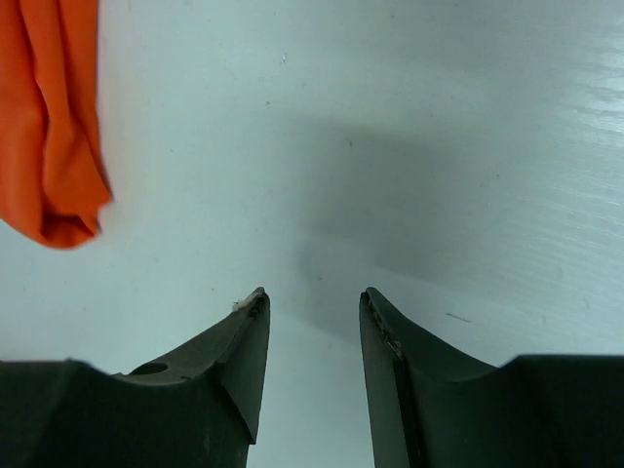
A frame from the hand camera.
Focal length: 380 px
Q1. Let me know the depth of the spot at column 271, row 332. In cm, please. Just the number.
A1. 20.7

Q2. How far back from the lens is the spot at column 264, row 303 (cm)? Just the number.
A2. 12.7

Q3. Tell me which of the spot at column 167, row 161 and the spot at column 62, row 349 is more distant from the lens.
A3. spot at column 62, row 349

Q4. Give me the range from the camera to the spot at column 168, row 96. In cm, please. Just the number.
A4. 17.5

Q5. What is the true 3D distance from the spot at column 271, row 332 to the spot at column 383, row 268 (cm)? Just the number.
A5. 8.1

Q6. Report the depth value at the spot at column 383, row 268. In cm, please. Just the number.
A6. 15.9

